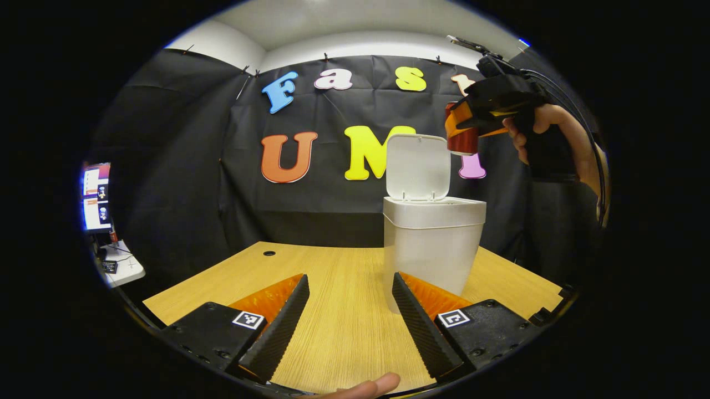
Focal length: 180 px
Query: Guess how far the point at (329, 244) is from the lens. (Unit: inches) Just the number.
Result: 30.0
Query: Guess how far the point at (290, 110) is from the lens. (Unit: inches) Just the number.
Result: 29.1
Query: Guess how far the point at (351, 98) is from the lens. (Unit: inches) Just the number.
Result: 28.8
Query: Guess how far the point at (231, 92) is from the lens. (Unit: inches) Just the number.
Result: 24.4
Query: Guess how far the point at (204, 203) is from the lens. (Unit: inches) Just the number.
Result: 24.5
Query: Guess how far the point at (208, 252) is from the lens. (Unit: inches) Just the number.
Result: 24.7
